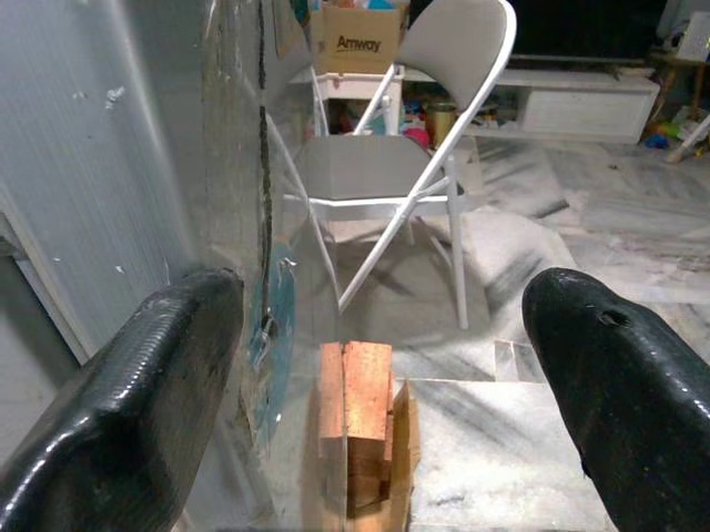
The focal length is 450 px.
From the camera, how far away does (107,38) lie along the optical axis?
0.07 m

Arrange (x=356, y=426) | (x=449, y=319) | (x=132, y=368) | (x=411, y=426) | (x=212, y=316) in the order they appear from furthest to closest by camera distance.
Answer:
(x=449, y=319) → (x=411, y=426) → (x=356, y=426) → (x=212, y=316) → (x=132, y=368)

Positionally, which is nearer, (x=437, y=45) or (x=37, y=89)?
(x=37, y=89)

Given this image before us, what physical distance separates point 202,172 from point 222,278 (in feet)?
0.08

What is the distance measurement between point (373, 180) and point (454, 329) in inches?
17.51

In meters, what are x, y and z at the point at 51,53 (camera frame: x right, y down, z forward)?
(-0.051, -0.035, 0.076)

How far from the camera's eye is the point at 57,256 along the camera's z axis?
9.6 centimetres

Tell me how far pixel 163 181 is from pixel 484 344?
3.599ft

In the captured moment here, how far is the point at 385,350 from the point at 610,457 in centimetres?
78.3

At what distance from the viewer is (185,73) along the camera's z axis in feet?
0.29

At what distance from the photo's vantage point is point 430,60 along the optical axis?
96.4 cm

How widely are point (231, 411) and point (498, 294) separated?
121.7 centimetres

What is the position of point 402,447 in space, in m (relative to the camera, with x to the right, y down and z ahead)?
(0.083, 0.338, 0.840)

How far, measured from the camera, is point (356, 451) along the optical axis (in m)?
0.73

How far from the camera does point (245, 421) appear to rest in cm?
12.2

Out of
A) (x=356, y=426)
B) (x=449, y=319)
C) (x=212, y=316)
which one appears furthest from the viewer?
(x=449, y=319)

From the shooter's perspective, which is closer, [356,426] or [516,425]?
[356,426]

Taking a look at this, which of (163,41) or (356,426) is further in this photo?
(356,426)

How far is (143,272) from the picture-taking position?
0.10 m

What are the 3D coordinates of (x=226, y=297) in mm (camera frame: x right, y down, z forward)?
(-26, 6, 89)

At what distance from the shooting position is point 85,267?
98mm

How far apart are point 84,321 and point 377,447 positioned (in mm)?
682

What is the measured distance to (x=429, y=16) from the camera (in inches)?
40.14
